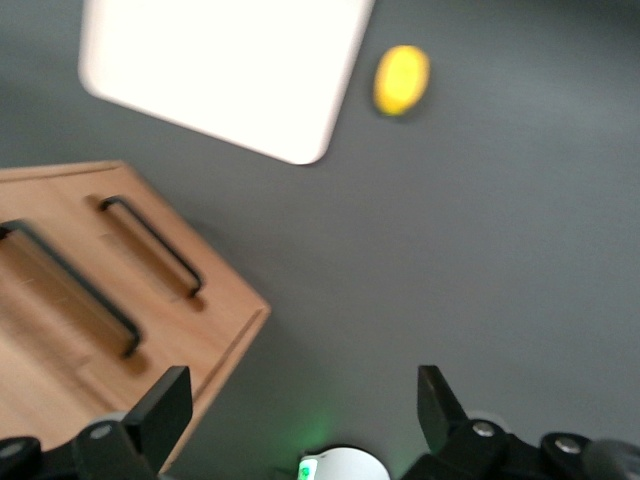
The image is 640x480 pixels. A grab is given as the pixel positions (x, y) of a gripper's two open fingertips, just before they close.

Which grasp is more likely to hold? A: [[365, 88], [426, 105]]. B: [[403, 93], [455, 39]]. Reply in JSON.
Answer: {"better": "A", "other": "finger_hits_object"}

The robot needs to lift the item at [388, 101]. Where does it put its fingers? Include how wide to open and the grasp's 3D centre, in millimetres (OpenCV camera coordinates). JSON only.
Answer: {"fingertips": [[373, 75], [427, 89]], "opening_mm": 72, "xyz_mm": [100, -208, 506]}

